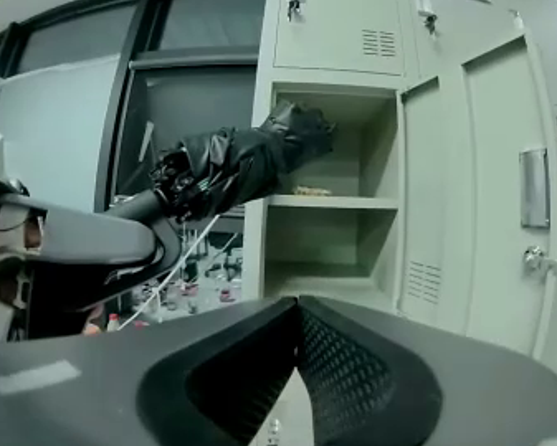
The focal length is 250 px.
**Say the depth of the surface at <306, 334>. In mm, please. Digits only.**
105

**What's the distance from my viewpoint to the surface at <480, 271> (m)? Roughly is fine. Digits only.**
0.27

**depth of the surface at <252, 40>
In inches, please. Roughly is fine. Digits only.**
45

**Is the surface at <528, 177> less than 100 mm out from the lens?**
nope

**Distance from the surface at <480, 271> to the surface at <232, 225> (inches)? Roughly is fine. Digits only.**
39

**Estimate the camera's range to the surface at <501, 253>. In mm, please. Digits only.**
243

